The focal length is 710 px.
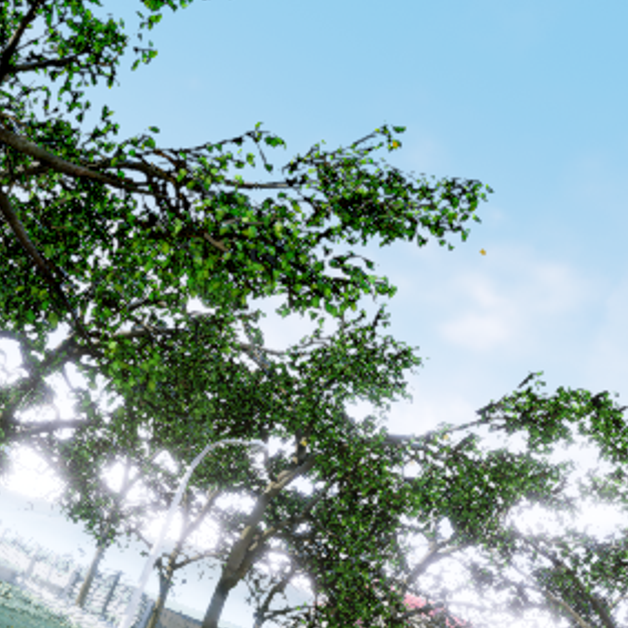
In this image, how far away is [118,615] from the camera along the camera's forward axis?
49.1 m

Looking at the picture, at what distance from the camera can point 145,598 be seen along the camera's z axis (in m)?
47.9

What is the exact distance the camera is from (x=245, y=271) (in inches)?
331

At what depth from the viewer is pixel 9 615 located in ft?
92.1

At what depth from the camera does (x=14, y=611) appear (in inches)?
1181

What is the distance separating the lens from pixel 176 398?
18.6 m

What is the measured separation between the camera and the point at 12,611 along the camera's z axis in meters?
29.6

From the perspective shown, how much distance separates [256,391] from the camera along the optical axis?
21.4 metres

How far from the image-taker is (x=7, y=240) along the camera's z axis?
1414cm
